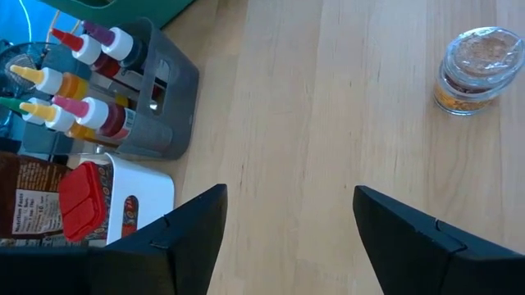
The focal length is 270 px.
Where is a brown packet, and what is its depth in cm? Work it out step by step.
Pixel: (31, 175)
Opposite edges: (35, 158), (35, 238)
Apparent span = 238 - 158 = 80 px
True span: about 7.6 cm
Depth = focal length * true span / apparent span = 270 * 7.6 / 80 = 25.6 cm
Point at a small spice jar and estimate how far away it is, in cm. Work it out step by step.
Pixel: (481, 62)
Opposite edges: (451, 43), (501, 93)
Apparent span = sqrt((501 - 451)^2 + (93 - 43)^2) = 71 px
True span: about 4.4 cm
Depth = focal length * true span / apparent span = 270 * 4.4 / 71 = 16.7 cm
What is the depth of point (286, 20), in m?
0.292
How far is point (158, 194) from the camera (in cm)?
28.0
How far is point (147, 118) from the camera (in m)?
0.250
